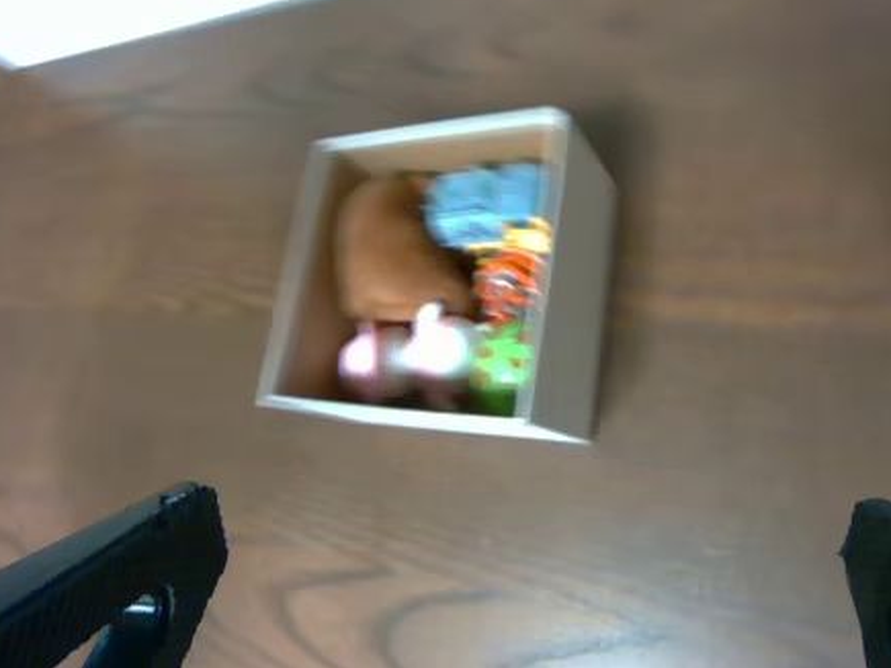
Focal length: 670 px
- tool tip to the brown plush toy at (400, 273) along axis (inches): 13
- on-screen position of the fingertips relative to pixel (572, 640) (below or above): above
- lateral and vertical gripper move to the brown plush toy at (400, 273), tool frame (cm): 9 to the left; 10 down
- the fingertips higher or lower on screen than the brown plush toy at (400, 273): lower
